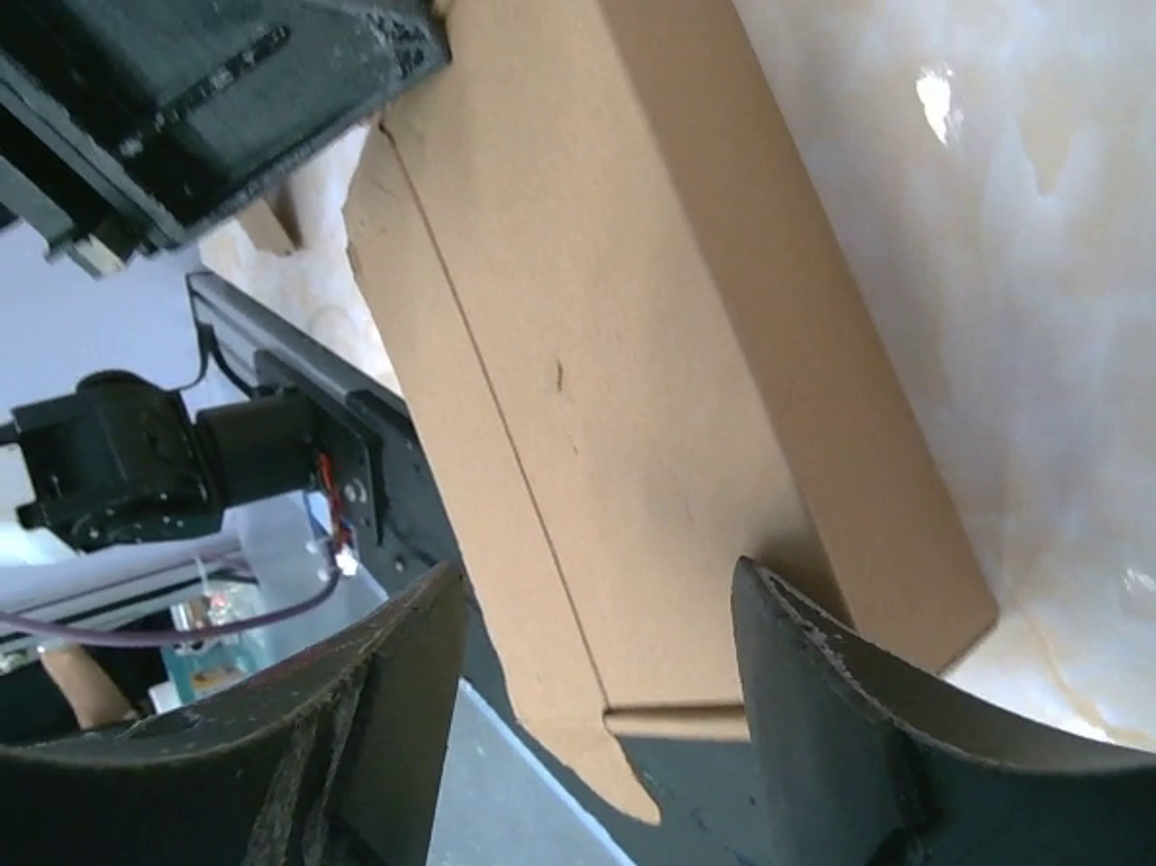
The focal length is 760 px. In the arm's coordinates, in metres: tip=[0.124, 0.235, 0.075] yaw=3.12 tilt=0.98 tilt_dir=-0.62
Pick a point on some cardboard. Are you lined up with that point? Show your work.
Cardboard: at (649, 387)
Spot straight below the gripper: (679, 545)
Gap right in the picture: about -0.008 m
Gap up in the picture: about 0.033 m
Picture right, in the arm's axes = (cos(yaw), sin(yaw)) = (cos(3.12), sin(3.12)) = (-1.000, 0.022)
Picture up, in the arm's axes = (-sin(yaw), cos(yaw)) = (-0.022, -1.000)
Move = gap right * picture right + gap up * picture up = -0.008 * (-1.000, 0.022) + 0.033 * (-0.022, -1.000) = (0.007, -0.033) m
Goal = tip + move = (0.124, 0.235) + (0.007, -0.033) = (0.131, 0.202) m
Distance to move = sqrt(0.007^2 + (-0.033)^2) = 0.034 m
Lined up (within 0.02 m)? 0.034 >= 0.02, so no
